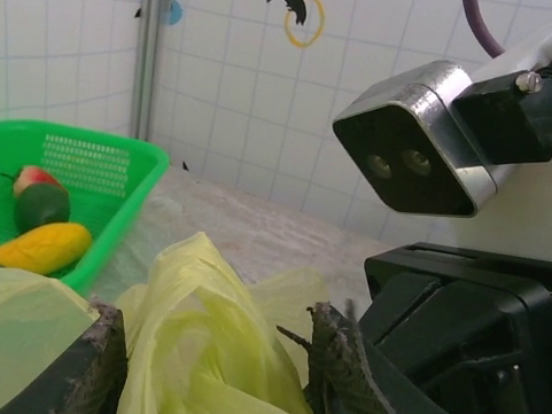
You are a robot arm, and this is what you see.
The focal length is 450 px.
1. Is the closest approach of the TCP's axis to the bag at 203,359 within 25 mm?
Yes.
